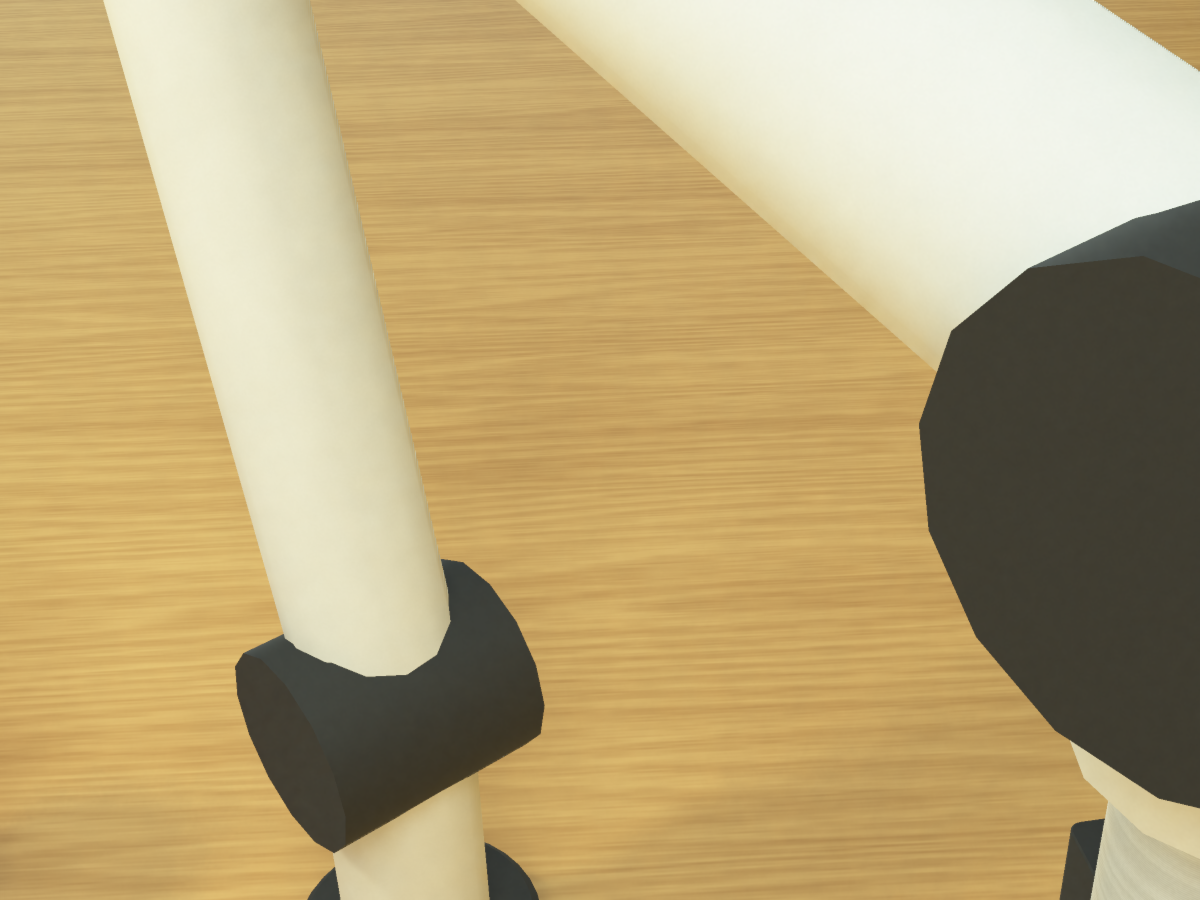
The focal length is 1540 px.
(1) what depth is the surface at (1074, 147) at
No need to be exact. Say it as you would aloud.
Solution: two hundred fifty-two millimetres
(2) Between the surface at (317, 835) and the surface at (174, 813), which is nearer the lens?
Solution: the surface at (317, 835)
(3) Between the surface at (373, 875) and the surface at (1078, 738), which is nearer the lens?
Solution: the surface at (1078, 738)
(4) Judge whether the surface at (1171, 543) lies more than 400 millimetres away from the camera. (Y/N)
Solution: N
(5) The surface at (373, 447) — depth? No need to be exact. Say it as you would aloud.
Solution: five hundred ninety-six millimetres
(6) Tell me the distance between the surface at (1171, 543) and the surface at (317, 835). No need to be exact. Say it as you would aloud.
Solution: four hundred ninety-six millimetres
